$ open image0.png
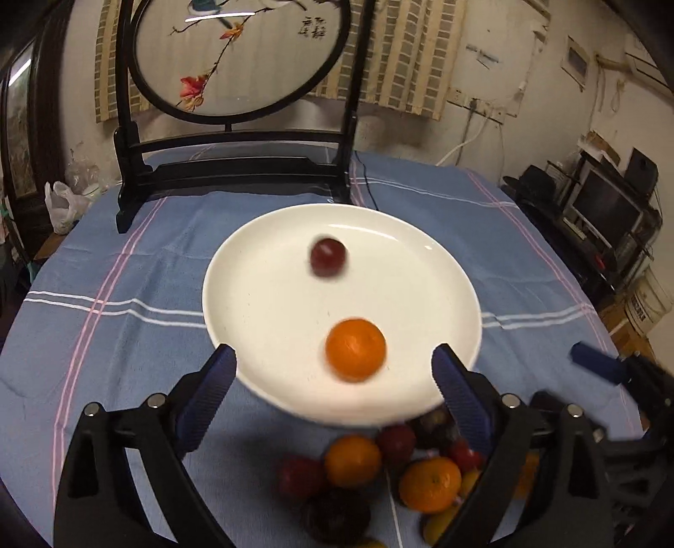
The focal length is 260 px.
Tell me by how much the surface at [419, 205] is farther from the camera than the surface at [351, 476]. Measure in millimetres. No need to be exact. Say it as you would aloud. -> Three hundred millimetres
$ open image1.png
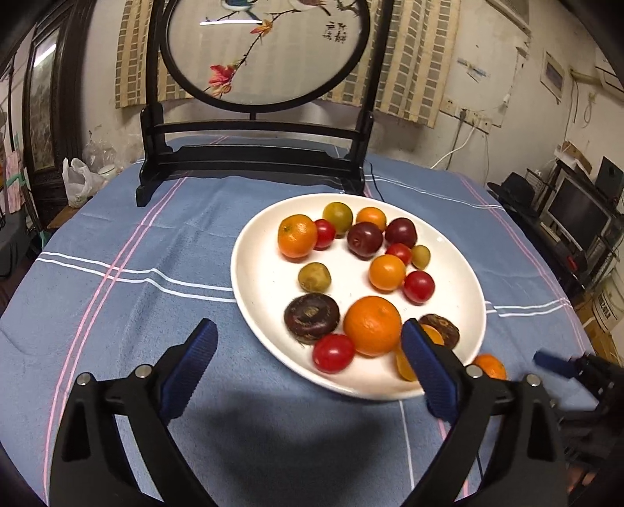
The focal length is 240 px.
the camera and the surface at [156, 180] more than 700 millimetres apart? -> Nope
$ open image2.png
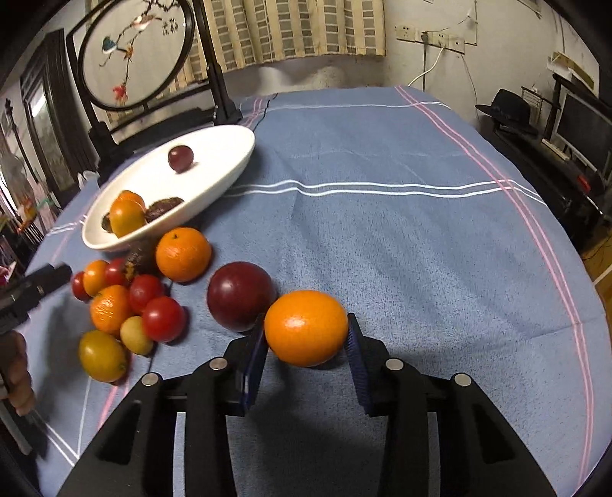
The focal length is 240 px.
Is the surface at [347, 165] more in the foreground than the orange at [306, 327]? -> Nope
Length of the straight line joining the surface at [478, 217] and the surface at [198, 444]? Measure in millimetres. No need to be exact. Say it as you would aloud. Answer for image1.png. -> Five hundred seventy-nine millimetres
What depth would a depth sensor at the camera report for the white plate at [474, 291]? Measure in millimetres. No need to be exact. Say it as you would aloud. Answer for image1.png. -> Two hundred eleven millimetres
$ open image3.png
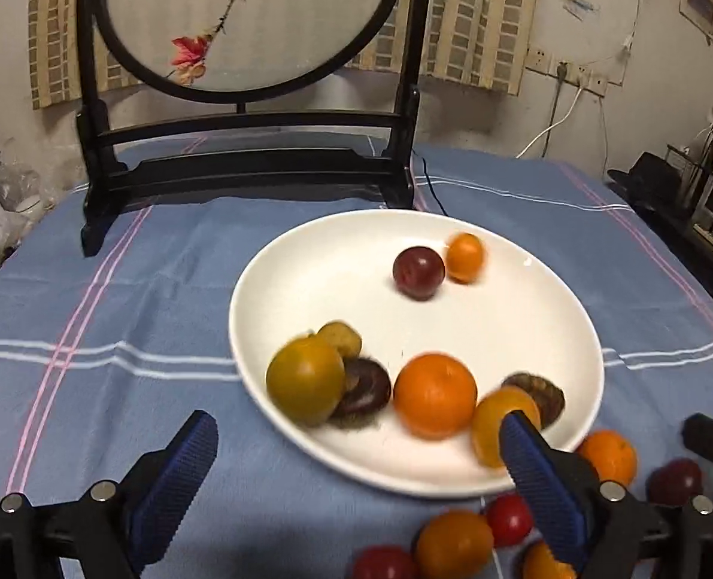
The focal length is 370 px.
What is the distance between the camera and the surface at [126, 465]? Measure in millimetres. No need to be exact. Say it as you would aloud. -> One hundred fifty-nine millimetres
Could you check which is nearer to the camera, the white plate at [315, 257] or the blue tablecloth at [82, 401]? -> The blue tablecloth
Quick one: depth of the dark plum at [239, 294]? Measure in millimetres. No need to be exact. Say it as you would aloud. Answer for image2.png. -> One hundred fourteen millimetres
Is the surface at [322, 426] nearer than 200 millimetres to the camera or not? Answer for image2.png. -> Yep
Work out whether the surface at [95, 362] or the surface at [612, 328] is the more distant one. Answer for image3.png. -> The surface at [612, 328]
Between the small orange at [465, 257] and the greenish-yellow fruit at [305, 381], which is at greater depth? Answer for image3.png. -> The small orange
